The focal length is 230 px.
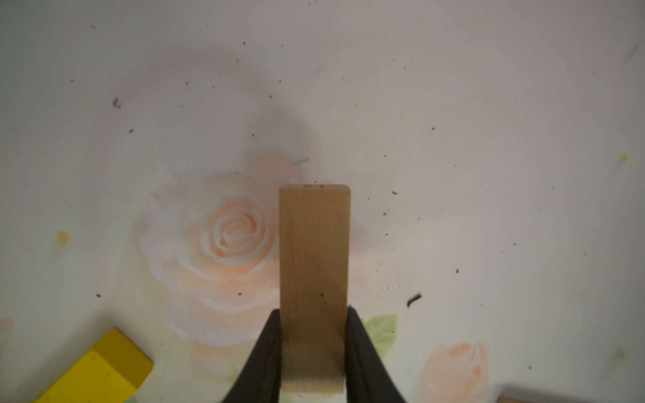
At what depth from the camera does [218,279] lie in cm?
12.4

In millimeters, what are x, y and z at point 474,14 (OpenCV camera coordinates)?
(80, -85, 114)

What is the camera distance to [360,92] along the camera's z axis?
11.6 cm

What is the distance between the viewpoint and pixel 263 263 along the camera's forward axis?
0.408 feet

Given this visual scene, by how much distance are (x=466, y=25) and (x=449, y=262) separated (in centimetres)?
11.7

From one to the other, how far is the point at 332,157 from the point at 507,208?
0.102m

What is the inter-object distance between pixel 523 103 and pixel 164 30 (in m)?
0.186

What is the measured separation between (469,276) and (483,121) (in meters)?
0.081

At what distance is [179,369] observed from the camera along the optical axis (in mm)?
130

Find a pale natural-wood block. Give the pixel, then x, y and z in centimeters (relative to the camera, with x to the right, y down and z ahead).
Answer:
[314, 264], at (0.0, 2.4, 8.5)

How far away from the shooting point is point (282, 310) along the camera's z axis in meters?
0.085

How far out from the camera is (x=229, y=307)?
4.98 inches

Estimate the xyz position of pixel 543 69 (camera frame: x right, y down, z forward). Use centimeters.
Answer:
(12.0, -6.2, 11.8)

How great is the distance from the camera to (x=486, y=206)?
126 mm

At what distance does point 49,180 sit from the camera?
11.4 centimetres
